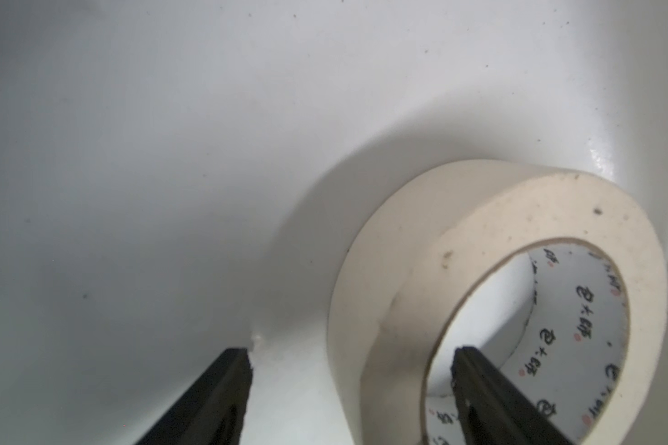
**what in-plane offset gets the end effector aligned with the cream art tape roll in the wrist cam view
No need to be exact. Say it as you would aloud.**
Two centimetres to the right, then four centimetres up.

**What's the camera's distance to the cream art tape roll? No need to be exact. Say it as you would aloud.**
Eight centimetres.

